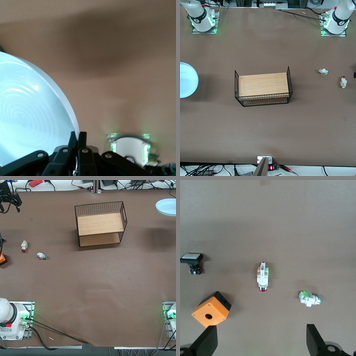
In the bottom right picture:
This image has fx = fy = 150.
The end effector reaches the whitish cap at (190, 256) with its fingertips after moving 21.4 centimetres to the left, 8.1 centimetres up and 25.6 centimetres forward.
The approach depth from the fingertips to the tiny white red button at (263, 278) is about 25.6 centimetres.
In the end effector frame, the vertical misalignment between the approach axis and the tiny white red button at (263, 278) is 2.0 centimetres up.
